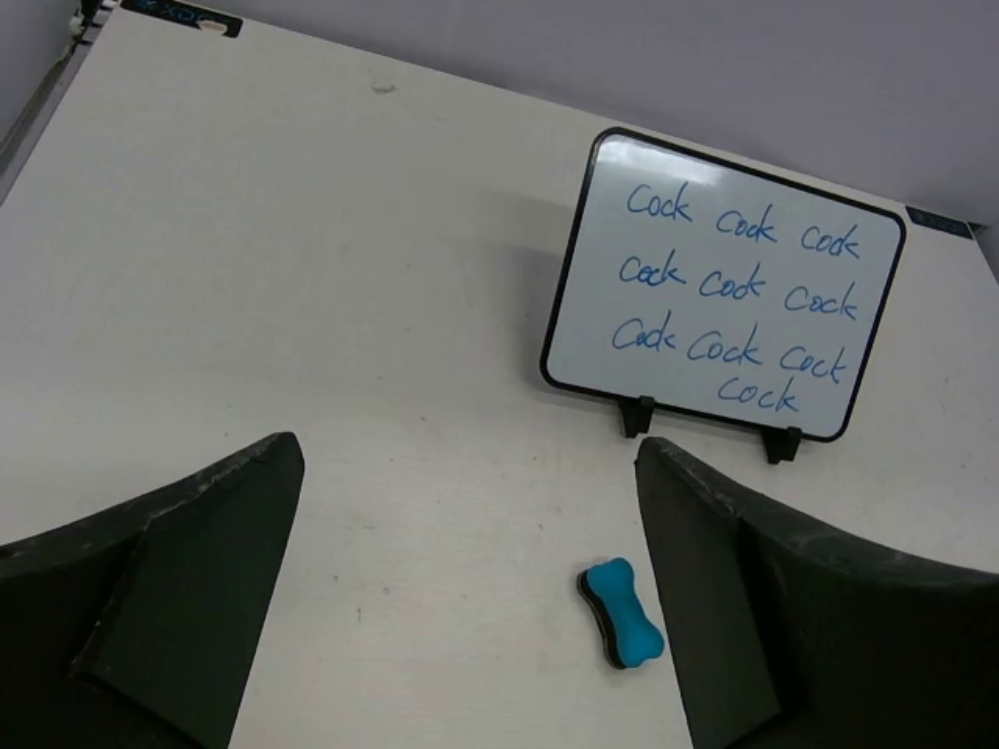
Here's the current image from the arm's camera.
in camera coordinates (x right, y up, z backward), what is the position of the blue bone-shaped eraser? use centimetres. (10.1, -18.1, -42.4)
Determine the vector, in centimetres, from the camera's origin to the blue writing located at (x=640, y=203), with components along x right, y up, z backward. (12.2, 14.1, -48.9)
